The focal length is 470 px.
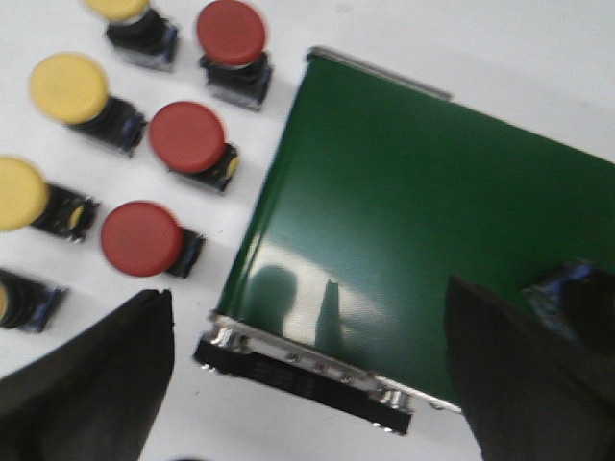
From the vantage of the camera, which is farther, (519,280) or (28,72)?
(28,72)

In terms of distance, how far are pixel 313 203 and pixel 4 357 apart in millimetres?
209

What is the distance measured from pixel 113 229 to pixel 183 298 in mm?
84

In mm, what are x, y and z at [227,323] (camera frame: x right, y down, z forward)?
(-39, 55, 228)

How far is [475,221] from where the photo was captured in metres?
0.25

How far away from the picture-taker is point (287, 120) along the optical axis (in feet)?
0.83

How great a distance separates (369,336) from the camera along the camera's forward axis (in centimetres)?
23.2

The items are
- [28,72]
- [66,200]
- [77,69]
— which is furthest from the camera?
[28,72]

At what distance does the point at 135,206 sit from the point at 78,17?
0.17 meters

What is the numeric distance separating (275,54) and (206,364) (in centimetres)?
20.7

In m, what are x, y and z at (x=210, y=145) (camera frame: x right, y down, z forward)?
(-0.049, -0.032, 0.235)

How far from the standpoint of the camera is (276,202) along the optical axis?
24.0cm

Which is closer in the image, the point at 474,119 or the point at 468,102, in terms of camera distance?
the point at 474,119

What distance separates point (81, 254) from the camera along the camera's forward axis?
29.6 centimetres

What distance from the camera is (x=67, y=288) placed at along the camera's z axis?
0.29 m

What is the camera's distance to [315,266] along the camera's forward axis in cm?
23.6

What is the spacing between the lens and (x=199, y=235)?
11.16 inches

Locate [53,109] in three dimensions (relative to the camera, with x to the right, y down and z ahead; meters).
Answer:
(-0.125, -0.049, 0.232)

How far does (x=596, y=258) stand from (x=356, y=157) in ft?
0.44

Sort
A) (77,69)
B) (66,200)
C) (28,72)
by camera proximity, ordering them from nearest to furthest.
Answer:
(77,69) → (66,200) → (28,72)

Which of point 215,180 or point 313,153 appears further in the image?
point 215,180

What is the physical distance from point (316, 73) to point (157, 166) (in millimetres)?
124

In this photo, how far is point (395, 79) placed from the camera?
254mm
